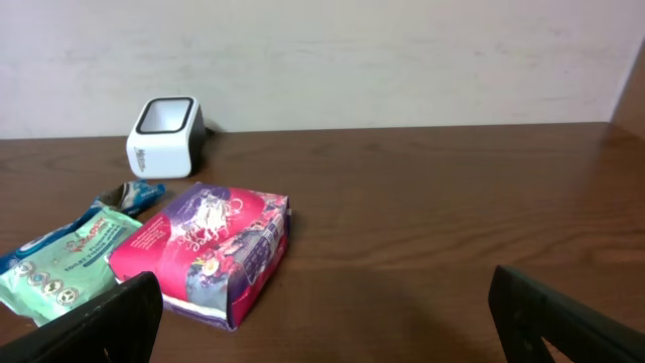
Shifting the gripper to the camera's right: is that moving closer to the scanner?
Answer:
no
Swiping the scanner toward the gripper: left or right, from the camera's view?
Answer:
right
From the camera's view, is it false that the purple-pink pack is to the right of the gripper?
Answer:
yes
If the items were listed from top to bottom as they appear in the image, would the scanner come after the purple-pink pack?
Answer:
no
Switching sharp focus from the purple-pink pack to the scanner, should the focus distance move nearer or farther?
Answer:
farther
